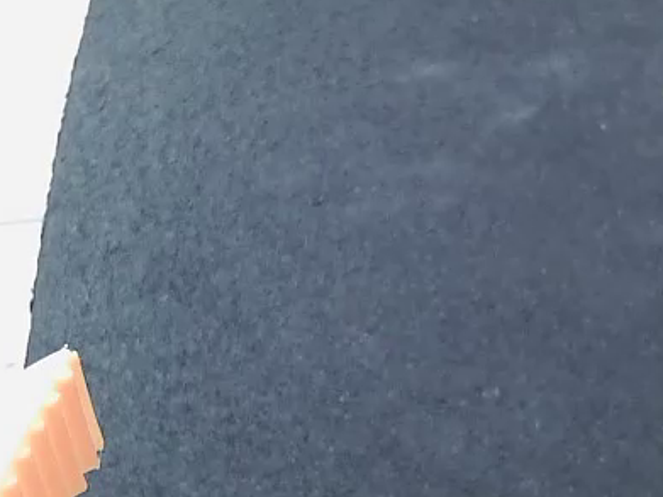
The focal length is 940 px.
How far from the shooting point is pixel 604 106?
0.393 m

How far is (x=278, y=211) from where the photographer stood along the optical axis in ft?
1.302

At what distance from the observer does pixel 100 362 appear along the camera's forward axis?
1.245 ft

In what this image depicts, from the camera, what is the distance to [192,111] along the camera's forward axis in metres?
0.429

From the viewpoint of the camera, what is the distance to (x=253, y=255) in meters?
0.389

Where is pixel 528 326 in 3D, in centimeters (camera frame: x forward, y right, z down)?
(35.6, 7.5, 3.0)

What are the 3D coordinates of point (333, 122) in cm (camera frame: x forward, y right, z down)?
(41.2, 0.0, -5.5)

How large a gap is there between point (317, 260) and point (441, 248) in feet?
0.166

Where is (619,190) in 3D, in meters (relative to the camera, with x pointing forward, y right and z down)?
(0.374, 0.119, -0.024)

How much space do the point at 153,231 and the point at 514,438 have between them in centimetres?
17.8

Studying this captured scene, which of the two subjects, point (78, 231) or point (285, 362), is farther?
point (78, 231)

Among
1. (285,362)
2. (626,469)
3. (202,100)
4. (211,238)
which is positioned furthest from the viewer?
(202,100)

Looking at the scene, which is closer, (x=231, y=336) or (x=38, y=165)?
(x=231, y=336)

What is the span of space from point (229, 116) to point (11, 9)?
0.188m

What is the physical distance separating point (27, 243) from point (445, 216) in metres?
0.202

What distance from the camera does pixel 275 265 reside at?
38.5 cm

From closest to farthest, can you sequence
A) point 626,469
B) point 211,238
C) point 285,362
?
1. point 626,469
2. point 285,362
3. point 211,238

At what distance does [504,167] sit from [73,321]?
197mm

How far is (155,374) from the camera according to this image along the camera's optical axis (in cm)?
37.3

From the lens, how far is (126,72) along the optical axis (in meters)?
0.448

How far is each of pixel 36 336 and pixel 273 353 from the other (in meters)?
0.111

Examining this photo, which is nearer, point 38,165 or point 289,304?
point 289,304

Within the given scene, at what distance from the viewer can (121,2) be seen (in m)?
0.472
